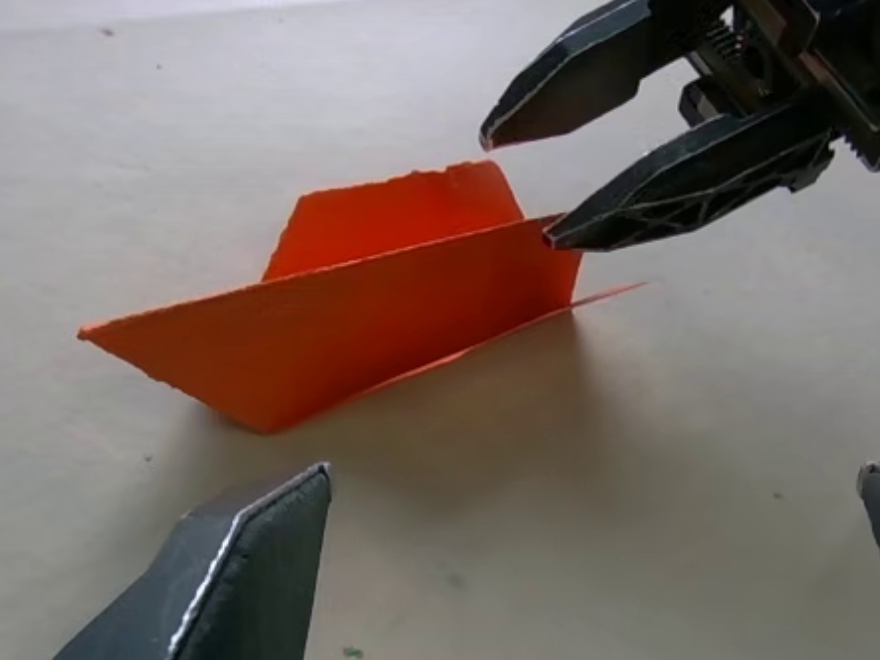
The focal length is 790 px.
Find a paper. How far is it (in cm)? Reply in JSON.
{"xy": [400, 273], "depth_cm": 18.6}
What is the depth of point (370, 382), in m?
0.208
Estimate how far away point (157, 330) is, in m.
0.152
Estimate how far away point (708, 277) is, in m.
0.293
